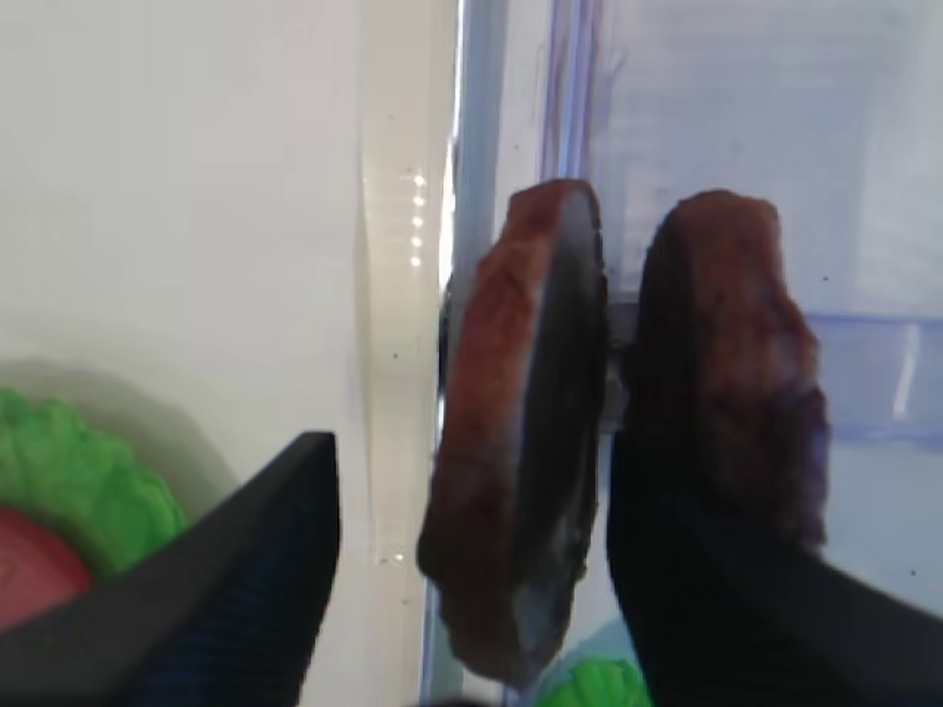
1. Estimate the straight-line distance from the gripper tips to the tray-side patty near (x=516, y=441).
roughly 1.0in
